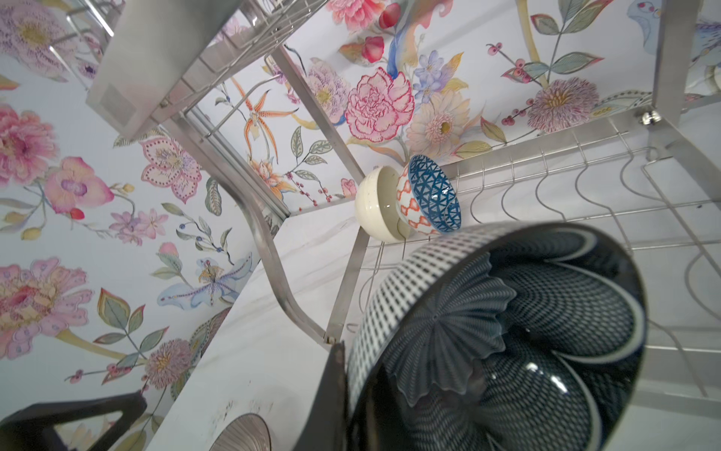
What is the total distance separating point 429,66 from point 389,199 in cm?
24.8

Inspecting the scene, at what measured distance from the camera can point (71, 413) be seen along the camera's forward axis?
184mm

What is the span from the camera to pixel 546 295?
10.7cm

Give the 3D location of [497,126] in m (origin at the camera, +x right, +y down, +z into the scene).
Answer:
(0.272, -0.151, 0.467)

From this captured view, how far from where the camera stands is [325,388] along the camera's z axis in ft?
0.23

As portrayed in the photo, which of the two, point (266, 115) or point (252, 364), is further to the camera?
point (266, 115)

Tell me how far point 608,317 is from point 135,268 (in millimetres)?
714

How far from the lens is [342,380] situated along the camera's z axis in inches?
2.90

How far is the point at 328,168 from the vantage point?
2.199 ft

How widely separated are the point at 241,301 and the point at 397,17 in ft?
2.08

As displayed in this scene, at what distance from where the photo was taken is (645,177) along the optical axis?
0.30 meters

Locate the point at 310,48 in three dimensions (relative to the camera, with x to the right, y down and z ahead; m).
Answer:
(-0.078, -0.296, 0.483)

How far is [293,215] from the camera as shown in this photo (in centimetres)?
84.2

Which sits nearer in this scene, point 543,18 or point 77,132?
point 543,18

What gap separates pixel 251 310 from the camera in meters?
0.56

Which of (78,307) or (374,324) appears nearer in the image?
(374,324)

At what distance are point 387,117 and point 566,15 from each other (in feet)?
0.96

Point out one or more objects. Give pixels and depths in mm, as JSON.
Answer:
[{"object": "dark navy flower-shaped bowl", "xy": [527, 332], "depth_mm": 118}]
